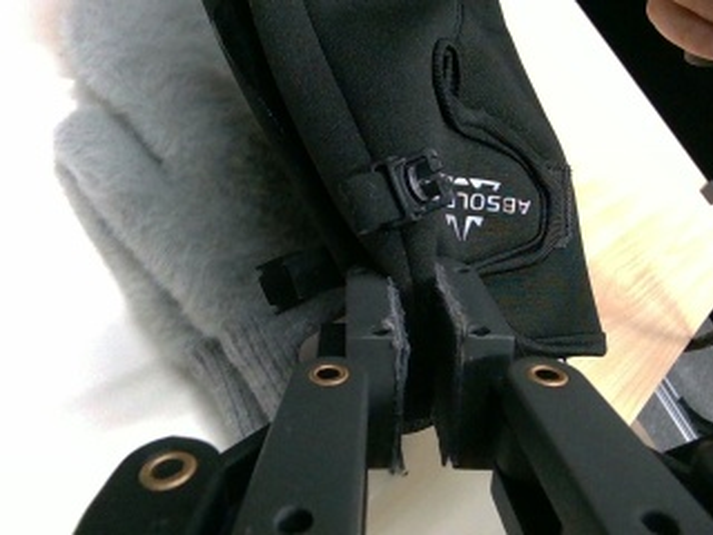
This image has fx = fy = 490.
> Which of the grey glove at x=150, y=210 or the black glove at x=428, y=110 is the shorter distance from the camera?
The black glove.
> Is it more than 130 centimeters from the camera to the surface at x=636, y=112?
No.
